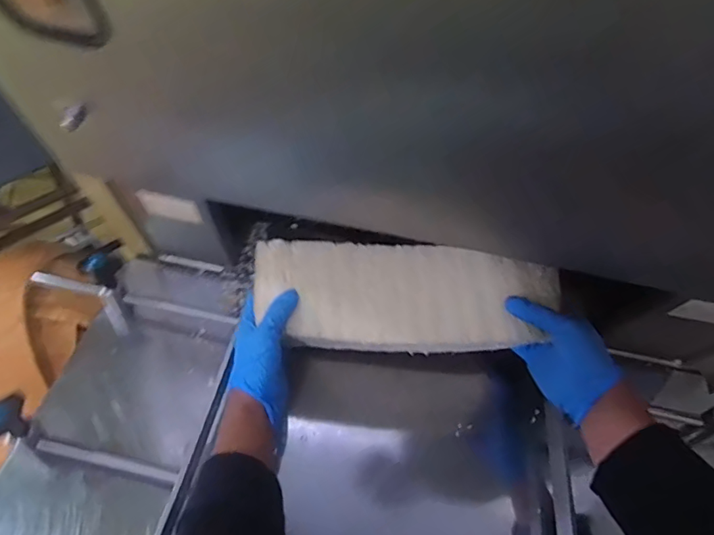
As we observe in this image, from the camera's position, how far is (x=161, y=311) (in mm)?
605

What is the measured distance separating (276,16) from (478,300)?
32.0cm

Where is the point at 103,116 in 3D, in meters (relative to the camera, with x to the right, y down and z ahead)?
(-0.211, -0.124, 0.426)

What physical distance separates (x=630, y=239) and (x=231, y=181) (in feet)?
1.21

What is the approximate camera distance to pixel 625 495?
42.2 centimetres

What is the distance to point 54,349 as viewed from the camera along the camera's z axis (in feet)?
3.21

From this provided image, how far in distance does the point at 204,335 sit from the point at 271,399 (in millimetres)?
175

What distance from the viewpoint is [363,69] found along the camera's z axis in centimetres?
52.5

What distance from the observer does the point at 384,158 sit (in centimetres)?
56.2

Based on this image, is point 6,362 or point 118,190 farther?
point 6,362

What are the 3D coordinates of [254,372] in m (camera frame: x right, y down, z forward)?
(-0.095, 0.097, 0.457)

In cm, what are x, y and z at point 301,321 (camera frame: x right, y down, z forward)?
(-5.5, 5.4, 49.7)

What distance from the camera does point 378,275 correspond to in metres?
0.51

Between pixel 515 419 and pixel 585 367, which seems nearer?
pixel 585 367

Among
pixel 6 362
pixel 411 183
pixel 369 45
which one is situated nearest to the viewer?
pixel 369 45

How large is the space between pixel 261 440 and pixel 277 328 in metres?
0.10

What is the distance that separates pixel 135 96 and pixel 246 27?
0.12 meters

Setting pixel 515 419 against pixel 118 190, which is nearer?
pixel 118 190

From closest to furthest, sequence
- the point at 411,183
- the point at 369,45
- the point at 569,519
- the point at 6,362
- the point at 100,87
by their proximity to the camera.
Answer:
the point at 100,87
the point at 569,519
the point at 369,45
the point at 411,183
the point at 6,362

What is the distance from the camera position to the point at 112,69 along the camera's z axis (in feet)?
1.31

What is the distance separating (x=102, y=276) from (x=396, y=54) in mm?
395

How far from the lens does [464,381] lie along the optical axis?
61.1 centimetres

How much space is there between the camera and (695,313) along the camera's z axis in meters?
0.50
